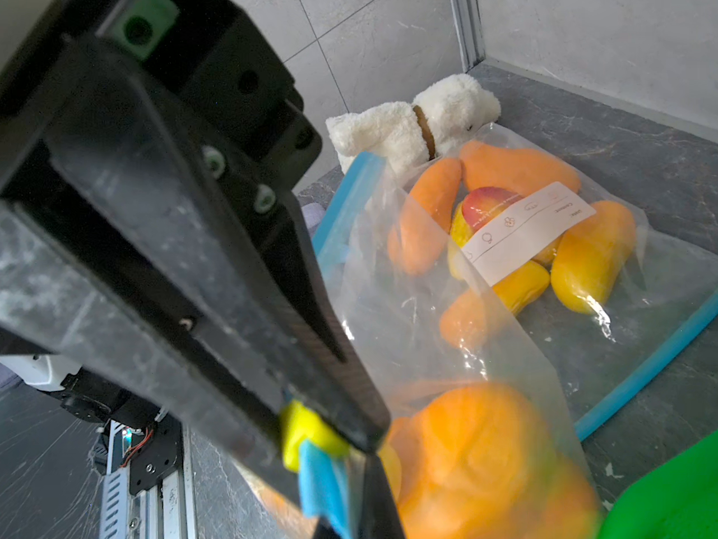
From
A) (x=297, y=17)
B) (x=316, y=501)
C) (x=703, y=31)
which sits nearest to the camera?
(x=316, y=501)

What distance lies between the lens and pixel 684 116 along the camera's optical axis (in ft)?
1.514

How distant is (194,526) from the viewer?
41.0cm

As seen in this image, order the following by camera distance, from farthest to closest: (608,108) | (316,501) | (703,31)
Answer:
(608,108) → (703,31) → (316,501)

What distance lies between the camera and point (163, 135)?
0.221ft

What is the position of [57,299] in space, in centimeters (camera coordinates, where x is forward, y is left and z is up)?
(6.9, 5.4, -0.5)

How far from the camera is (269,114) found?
0.378 feet

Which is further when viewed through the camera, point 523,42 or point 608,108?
point 523,42

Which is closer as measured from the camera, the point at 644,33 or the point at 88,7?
the point at 88,7

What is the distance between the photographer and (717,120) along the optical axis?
43.0cm

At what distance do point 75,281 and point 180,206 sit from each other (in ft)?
0.075

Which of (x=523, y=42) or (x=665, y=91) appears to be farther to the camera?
(x=523, y=42)

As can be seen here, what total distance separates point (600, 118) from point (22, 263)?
0.619m

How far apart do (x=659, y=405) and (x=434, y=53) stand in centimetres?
68.0

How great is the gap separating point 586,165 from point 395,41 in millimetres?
426

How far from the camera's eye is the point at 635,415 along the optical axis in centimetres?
30.7

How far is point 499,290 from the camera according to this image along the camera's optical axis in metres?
0.362

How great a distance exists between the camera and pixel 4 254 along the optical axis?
2.68 inches

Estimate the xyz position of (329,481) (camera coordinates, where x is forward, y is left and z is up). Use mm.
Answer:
(67, 5, -34)

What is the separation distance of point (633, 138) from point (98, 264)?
0.577 meters

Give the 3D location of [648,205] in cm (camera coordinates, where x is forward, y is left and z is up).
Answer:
(40.5, -31.8, 6.6)

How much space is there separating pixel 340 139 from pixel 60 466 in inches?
22.80

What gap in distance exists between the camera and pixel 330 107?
2.382ft
